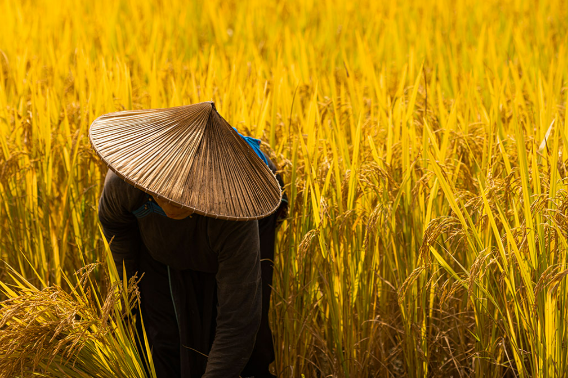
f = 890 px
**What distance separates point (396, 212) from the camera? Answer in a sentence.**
The distance between the lens and point (396, 212) is 2.5 meters.

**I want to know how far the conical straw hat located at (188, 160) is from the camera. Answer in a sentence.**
Measured from the camera, the conical straw hat located at (188, 160) is 2.0 meters away.

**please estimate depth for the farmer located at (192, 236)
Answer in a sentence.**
From the lens, the farmer located at (192, 236) is about 2.2 meters away.

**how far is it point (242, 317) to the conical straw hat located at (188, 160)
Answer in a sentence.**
In the real scene, point (242, 317) and the conical straw hat located at (188, 160) are separated by 0.4 meters, point to point.

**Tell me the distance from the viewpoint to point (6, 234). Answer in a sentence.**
From where the picture was taken, point (6, 234) is about 2.7 meters away.

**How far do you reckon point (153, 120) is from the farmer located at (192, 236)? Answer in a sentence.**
Measured point to point, point (153, 120) and the farmer located at (192, 236) are 0.3 meters apart.

